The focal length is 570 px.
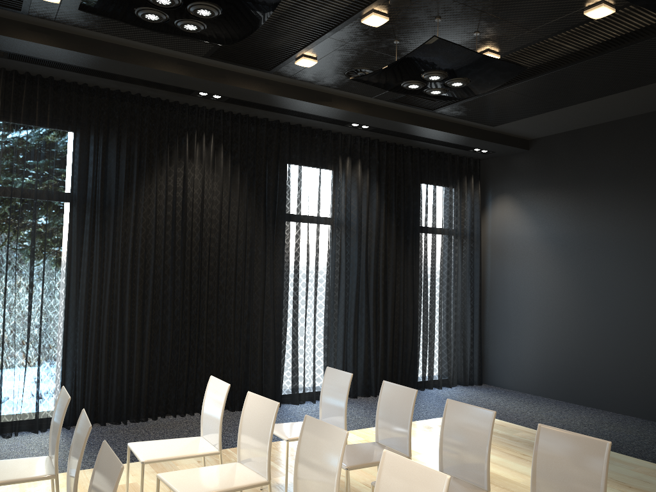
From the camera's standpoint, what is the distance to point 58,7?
4.54m

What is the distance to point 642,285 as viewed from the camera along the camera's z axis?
682cm

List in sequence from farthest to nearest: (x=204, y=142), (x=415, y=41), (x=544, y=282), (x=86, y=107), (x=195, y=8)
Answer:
1. (x=544, y=282)
2. (x=204, y=142)
3. (x=86, y=107)
4. (x=415, y=41)
5. (x=195, y=8)

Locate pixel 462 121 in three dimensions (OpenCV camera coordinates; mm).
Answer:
(1761, -1635, 7454)

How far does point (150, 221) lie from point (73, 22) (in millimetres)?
2119

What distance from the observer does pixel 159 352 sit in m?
6.01

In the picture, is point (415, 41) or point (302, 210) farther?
point (302, 210)

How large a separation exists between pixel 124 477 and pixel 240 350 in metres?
2.31

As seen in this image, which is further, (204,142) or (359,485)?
(204,142)

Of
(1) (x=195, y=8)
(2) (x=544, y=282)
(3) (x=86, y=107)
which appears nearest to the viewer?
(1) (x=195, y=8)

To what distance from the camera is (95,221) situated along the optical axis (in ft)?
19.2

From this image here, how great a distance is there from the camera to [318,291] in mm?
7264

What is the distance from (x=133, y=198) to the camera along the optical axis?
5.95 meters

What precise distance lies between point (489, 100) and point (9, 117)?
5.07m

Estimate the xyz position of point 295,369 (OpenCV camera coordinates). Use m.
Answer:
(-0.40, 1.49, 6.88)

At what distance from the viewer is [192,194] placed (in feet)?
20.7

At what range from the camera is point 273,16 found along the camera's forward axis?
15.3 feet

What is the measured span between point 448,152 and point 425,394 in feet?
11.8

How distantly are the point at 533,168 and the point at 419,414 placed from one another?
3960 millimetres

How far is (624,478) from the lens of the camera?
15.2 ft

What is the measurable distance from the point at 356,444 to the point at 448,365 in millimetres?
4767

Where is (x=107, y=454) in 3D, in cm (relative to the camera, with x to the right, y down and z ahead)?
(-87, 82, 224)

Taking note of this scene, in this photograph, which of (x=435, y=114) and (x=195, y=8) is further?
(x=435, y=114)
